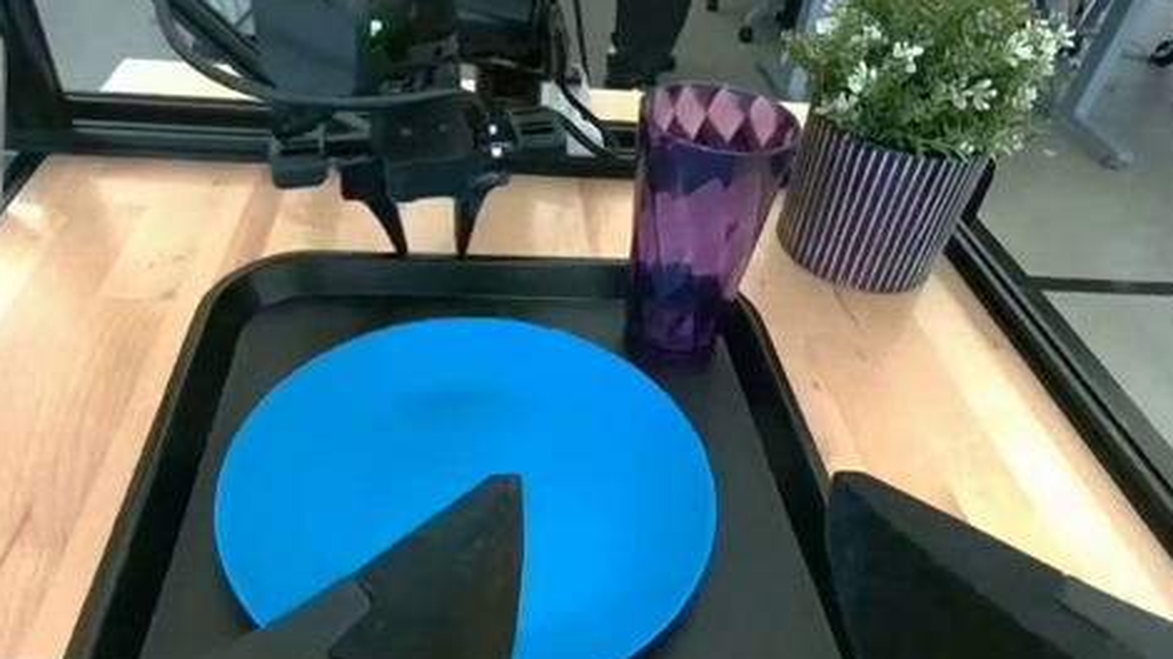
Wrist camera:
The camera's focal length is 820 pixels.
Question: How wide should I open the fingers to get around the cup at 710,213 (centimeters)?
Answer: 7.4 centimeters.

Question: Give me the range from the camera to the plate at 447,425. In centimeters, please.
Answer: 44.2 centimeters.

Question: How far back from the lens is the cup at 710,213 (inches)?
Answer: 17.3 inches.

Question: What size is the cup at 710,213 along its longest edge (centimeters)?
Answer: 16.0 centimeters.

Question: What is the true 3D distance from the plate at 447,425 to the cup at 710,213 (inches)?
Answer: 7.1 inches.

